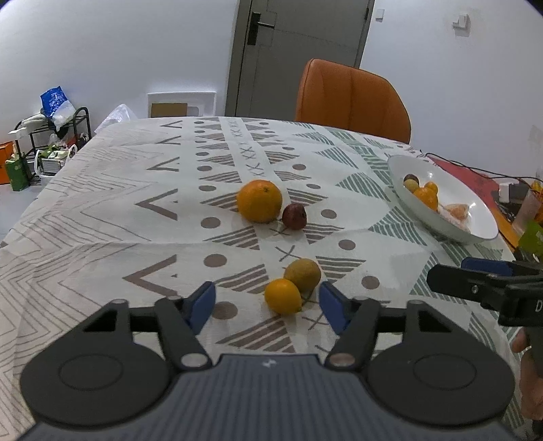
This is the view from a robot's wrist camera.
am i right that the dark red fruit at (x=294, y=217) is further from camera than the brownish-green fruit at (x=303, y=273)
Yes or no? Yes
Depth reading at the spot at (x=372, y=114)? A rough figure will do. 771 millimeters
which is nearer, the large orange at (x=259, y=201) or the orange chair at (x=353, y=96) The large orange
In this image, is the grey door at (x=299, y=43) over 2000 millimeters away from the camera? Yes or no? No
How much distance separates the camera from the small orange fruit at (x=283, y=295)? A rough figure will do. 162 millimeters
How do the spot at (x=143, y=37) and the spot at (x=456, y=74) compare, which is closer to the camera? The spot at (x=456, y=74)
I'd like the distance from the camera to the spot at (x=238, y=73). A rough figure will do. 1387 millimeters
Estimate the distance between the camera and the spot at (x=404, y=122). A rough figure will do. 753 millimeters
